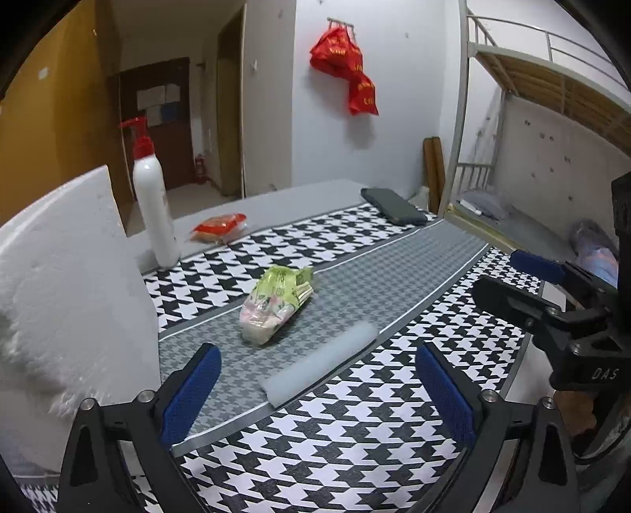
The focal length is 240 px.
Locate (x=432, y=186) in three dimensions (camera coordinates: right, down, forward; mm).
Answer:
(1068, -826, 1976)

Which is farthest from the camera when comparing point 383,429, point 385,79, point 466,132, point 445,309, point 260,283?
point 466,132

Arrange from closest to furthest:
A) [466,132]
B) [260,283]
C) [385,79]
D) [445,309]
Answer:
[260,283] < [445,309] < [385,79] < [466,132]

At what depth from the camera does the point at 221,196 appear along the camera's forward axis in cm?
265.0

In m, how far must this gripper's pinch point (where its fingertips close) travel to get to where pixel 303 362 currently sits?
0.057

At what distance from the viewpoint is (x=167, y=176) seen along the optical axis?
2897 mm

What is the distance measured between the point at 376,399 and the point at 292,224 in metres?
0.293

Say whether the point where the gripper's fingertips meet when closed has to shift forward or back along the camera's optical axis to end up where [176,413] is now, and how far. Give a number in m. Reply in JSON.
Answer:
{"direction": "back", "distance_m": 0.066}

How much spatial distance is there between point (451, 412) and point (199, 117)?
3928mm

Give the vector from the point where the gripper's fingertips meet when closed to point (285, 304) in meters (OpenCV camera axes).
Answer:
(-0.026, -0.010, 0.070)

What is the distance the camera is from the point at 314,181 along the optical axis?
4.644 feet

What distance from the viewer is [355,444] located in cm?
13.4

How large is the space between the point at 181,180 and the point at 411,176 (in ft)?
10.361

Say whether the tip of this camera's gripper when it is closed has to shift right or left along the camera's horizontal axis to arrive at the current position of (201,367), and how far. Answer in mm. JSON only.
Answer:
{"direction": "left", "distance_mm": 48}

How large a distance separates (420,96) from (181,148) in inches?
124.39

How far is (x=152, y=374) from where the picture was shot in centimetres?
14.5

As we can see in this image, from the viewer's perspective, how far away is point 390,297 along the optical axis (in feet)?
0.828

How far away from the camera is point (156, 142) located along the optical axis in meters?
2.500

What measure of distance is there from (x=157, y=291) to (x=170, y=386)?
223mm

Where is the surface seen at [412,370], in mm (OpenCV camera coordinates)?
(79, 80, 181)

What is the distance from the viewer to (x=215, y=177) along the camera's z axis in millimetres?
2740

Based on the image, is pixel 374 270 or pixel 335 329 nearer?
pixel 335 329

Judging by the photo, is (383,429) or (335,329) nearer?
(383,429)

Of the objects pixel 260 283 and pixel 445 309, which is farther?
pixel 445 309

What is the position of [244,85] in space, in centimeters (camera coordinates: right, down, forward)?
(-55.9, -145.9, 138.9)

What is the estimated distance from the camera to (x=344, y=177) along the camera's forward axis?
153.2cm

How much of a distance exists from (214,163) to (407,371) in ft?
10.325
